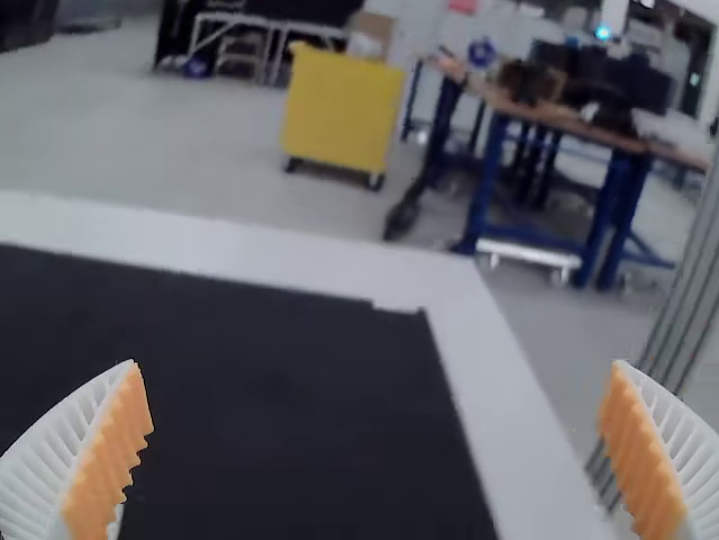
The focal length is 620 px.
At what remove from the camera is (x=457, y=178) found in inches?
179.96

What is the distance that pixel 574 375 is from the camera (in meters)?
2.35

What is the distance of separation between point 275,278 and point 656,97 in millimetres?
3002

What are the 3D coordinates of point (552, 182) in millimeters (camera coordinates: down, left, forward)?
(-760, -1391, 4459)

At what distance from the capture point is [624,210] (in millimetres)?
3180

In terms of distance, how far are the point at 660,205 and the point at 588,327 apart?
10.066 ft

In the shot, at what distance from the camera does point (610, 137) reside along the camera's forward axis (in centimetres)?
284.7

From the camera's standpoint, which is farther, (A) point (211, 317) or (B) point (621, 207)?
(B) point (621, 207)

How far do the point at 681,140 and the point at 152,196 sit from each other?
3.01m

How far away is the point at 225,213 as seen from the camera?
123.94 inches

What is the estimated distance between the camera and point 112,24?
700.3 cm

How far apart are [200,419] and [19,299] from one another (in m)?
0.33

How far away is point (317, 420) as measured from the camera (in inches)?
24.87

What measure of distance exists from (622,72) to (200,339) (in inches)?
120.26

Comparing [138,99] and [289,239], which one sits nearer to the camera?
[289,239]

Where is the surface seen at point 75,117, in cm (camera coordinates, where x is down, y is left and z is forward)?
(-134.4, 236.7, 432.8)

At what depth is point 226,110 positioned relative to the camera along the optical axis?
530.5 centimetres

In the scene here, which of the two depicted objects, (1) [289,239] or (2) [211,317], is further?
(1) [289,239]

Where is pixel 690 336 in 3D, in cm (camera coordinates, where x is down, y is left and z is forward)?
(8.8, -52.8, 88.4)

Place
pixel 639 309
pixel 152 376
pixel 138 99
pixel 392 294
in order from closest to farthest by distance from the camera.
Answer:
pixel 152 376
pixel 392 294
pixel 639 309
pixel 138 99

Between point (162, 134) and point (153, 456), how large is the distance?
4.18 metres

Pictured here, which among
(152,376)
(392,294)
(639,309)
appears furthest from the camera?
(639,309)

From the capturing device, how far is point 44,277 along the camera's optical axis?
30.00 inches
